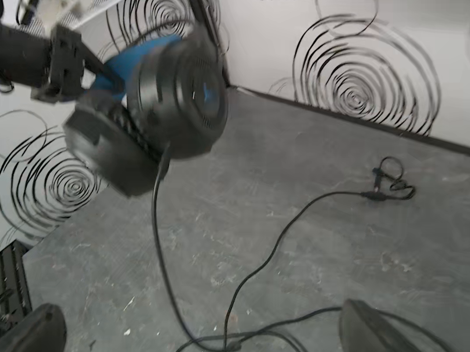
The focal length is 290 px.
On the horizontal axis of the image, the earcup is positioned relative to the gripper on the left.
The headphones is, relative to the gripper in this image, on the left.
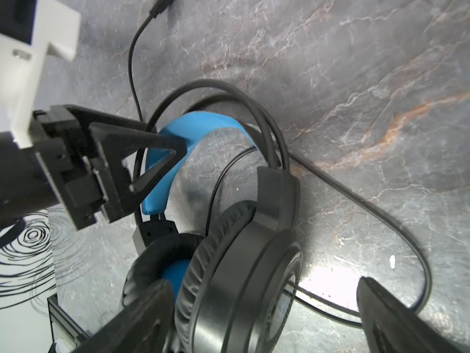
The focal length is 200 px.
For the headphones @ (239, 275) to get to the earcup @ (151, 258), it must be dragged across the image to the left.
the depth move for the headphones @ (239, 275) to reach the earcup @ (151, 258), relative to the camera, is farther
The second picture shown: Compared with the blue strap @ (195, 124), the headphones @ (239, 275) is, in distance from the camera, closer.
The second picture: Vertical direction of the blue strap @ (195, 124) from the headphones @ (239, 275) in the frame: up
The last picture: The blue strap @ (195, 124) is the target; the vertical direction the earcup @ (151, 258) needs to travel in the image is up.
